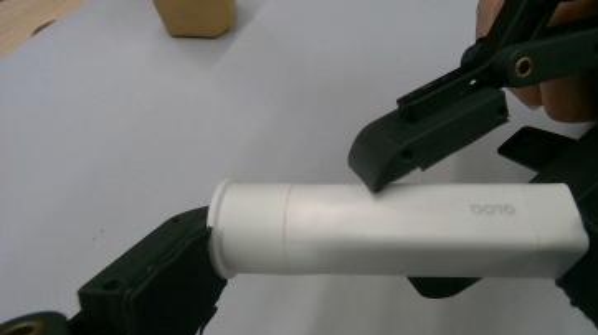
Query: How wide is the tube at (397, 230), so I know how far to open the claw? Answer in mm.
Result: 20
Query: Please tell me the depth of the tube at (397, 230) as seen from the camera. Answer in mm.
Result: 77
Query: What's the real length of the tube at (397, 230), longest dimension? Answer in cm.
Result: 8.0
